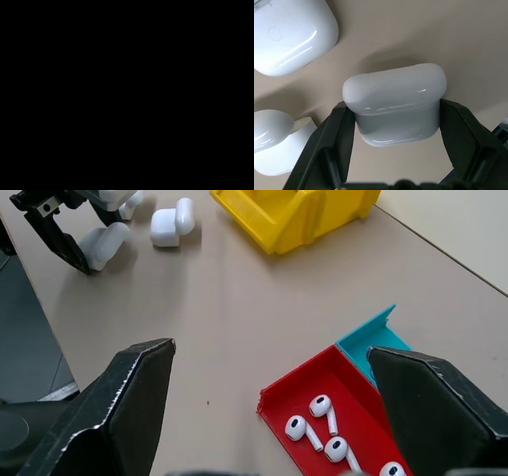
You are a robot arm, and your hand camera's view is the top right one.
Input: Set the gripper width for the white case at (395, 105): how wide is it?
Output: 0.047 meters.
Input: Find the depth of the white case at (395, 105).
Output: 0.077 meters.
